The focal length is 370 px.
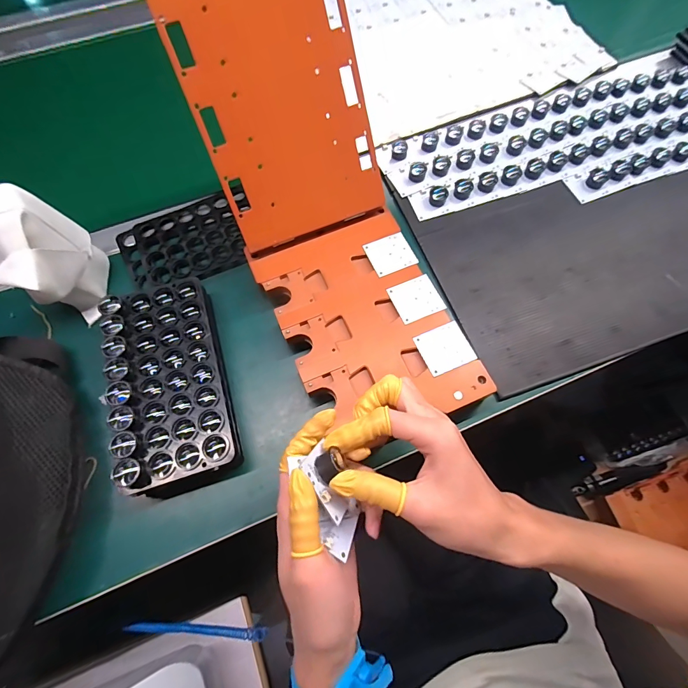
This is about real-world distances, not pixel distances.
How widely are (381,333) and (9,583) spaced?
15.25 inches

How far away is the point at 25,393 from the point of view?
35.7 centimetres

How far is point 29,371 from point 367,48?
0.626m

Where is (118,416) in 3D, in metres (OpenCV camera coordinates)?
(-0.198, 0.063, 0.328)

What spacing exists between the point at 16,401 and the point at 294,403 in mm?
260

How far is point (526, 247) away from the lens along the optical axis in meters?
0.446

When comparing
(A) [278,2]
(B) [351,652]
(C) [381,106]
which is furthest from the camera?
(C) [381,106]

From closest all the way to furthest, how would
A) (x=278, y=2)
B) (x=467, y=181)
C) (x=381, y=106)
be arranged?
1. (x=278, y=2)
2. (x=467, y=181)
3. (x=381, y=106)

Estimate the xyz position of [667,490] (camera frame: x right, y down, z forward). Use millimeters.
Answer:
(674, 306, 777)

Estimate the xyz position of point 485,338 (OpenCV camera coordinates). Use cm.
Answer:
(15.2, -0.6, 40.2)

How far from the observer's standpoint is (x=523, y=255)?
1.451 ft

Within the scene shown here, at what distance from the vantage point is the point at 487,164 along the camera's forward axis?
486mm

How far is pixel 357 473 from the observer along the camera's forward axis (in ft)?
0.809

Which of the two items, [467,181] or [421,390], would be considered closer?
[421,390]

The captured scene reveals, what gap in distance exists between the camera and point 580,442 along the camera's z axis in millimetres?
860

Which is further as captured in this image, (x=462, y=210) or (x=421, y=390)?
(x=462, y=210)

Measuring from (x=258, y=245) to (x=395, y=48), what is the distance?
429 millimetres

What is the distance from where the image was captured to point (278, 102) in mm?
346

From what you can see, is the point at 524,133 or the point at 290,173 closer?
the point at 290,173

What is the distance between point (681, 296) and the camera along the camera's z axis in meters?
0.417

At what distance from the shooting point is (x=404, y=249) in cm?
40.6

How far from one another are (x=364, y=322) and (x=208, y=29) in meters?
0.280

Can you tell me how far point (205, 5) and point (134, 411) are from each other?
1.128ft
